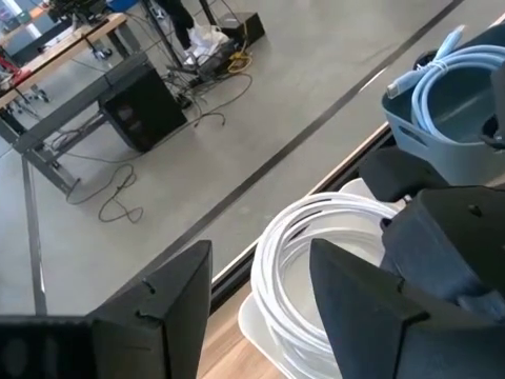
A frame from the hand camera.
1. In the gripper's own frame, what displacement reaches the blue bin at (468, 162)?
Right by 23.1 centimetres, down by 3.2 centimetres and forward by 23.3 centimetres
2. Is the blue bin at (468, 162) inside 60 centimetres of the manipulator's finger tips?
Yes
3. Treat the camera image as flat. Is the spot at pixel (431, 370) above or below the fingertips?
Below
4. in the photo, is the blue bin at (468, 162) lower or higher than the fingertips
Higher
